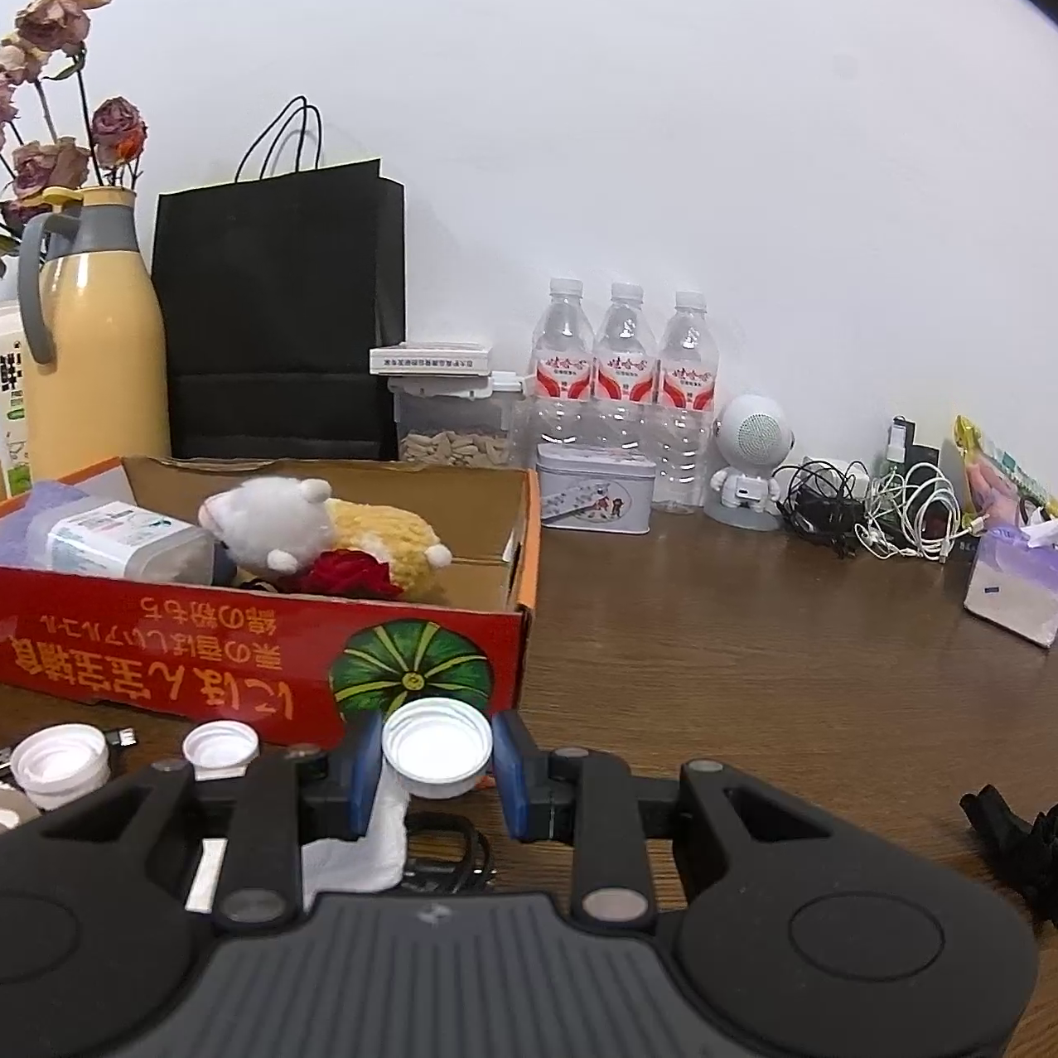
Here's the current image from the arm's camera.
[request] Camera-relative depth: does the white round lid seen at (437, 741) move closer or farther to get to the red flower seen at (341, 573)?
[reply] Farther
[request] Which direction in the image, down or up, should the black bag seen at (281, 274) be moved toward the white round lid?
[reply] Down
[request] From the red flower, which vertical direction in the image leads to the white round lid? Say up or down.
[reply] Down
